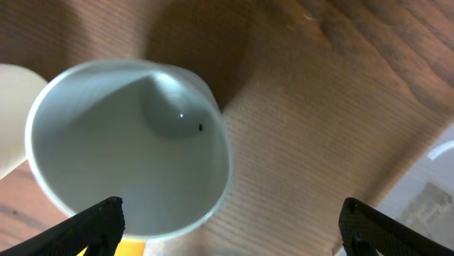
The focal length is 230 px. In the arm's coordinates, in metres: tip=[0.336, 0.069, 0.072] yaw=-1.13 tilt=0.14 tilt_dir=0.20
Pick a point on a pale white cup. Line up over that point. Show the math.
Pale white cup: at (161, 148)
Where the gripper would land: (223, 139)
Offset right in the picture ≈ -0.042 m
Offset up in the picture ≈ 0.000 m
Picture right, in the arm's axes = (cos(yaw), sin(yaw)) = (cos(-1.13), sin(-1.13)) = (0.427, -0.904)
Picture up, in the arm's axes = (-sin(yaw), cos(yaw)) = (0.904, 0.427)
Move = offset right · picture right + offset up · picture up = -0.042 · (0.427, -0.904) + 0.000 · (0.904, 0.427) = (-0.018, 0.038) m
New position = tip + move = (0.336, 0.069) + (-0.018, 0.038) = (0.318, 0.107) m
Length of the move = √((-0.018)² + 0.038²) = 0.042 m
Already lined up (within 0.02 m)? 0.042 ≥ 0.02, so no
